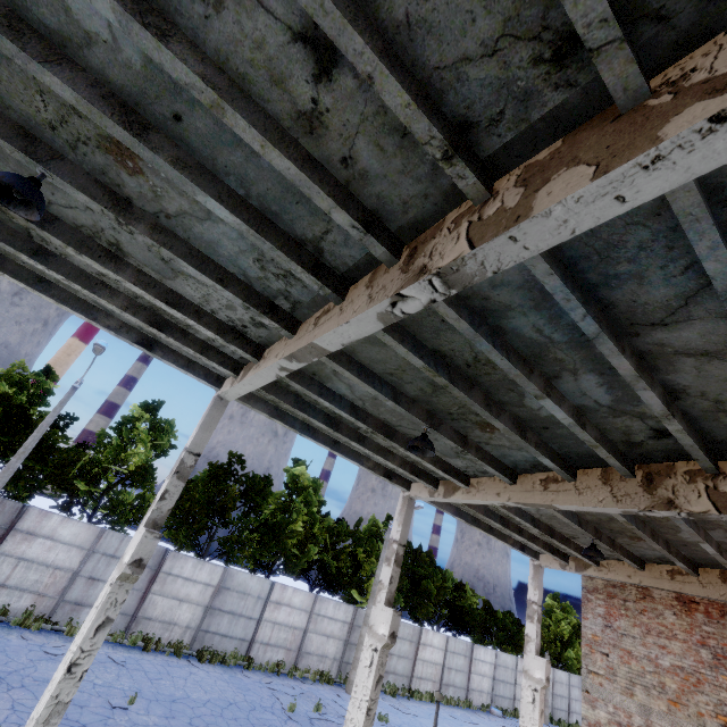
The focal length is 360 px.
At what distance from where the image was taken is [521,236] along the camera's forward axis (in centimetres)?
261

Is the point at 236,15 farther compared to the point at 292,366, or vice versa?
the point at 292,366

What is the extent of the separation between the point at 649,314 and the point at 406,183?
294 cm

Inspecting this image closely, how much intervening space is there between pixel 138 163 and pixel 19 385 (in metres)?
26.1

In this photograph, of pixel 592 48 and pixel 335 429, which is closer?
pixel 592 48

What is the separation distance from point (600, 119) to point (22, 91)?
5.33 metres

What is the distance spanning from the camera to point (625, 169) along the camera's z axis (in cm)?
207

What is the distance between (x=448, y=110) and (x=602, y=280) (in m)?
2.28

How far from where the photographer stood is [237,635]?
61.1ft

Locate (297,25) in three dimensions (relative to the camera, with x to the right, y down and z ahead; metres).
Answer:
(-0.49, -2.51, 2.70)

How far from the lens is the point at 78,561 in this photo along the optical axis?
15.6 m

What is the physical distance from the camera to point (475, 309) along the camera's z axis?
4547mm

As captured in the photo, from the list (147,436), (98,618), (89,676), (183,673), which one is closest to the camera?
(98,618)

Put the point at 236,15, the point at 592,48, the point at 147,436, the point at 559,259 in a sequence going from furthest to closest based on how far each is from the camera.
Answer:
1. the point at 147,436
2. the point at 559,259
3. the point at 236,15
4. the point at 592,48

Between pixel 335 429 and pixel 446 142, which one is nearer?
pixel 446 142

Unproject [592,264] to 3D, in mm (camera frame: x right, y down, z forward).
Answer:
(2275, -988, 3613)

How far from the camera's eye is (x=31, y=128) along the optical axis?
4023mm

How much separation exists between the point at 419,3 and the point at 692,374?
486 centimetres

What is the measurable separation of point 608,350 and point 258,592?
2168 centimetres

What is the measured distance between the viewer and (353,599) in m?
26.8

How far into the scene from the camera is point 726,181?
265 centimetres

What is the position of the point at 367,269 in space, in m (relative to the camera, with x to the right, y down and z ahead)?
(0.05, -1.15, 4.46)

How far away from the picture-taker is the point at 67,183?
4.16 metres
